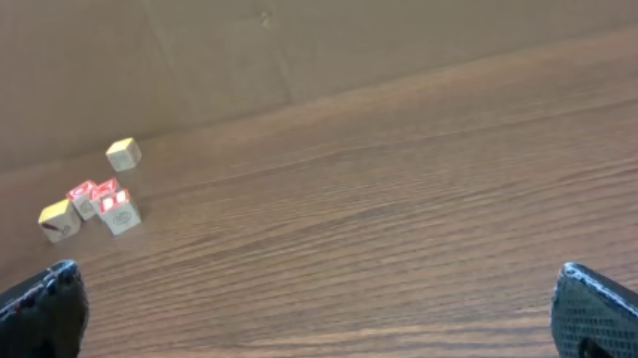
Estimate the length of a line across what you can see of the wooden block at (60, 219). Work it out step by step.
Physical span ≈ 3.9 cm
Edges: (42, 229), (76, 212)
Span in pixels = √((76 - 42)² + (229 - 212)²) = 38 px
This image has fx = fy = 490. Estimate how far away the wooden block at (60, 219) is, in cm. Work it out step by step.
Distance = focal length · physical span / span in pixels = 490 · 3.9 / 38 = 50.3 cm
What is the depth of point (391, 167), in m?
0.453
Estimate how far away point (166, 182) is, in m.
0.569
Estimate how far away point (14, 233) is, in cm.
57.6
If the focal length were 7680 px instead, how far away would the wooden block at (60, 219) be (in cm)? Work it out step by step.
Distance = focal length · physical span / span in pixels = 7680 · 3.9 / 38 = 788.2 cm
